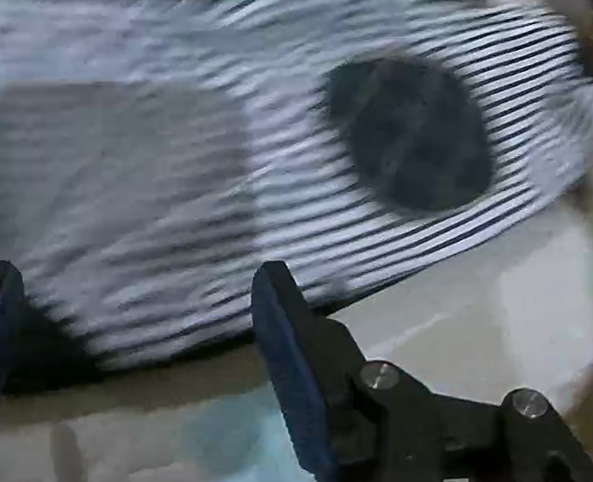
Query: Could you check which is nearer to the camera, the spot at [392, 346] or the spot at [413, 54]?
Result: spot at [392, 346]
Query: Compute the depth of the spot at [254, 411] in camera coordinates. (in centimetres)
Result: 18.1
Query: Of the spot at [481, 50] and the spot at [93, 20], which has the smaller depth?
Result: spot at [93, 20]
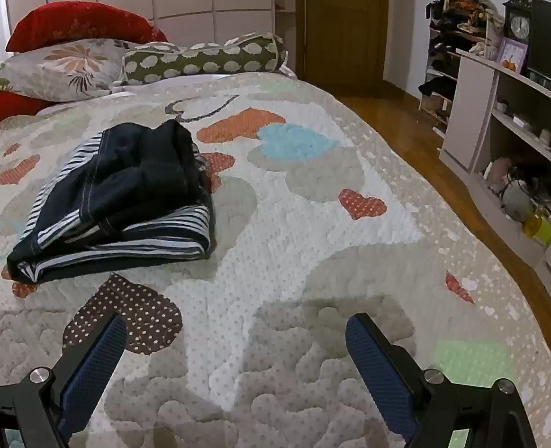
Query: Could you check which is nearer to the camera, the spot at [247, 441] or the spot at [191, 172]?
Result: spot at [247, 441]
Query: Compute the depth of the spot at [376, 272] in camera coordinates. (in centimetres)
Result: 19.3
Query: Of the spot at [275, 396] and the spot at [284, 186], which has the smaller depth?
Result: spot at [275, 396]
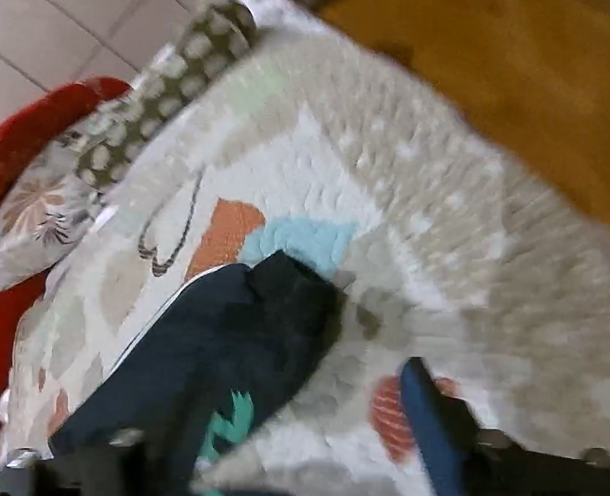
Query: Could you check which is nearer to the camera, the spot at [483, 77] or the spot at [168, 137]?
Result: spot at [168, 137]
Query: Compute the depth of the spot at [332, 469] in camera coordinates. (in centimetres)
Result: 16.8
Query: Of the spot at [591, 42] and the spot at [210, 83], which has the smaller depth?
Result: spot at [210, 83]
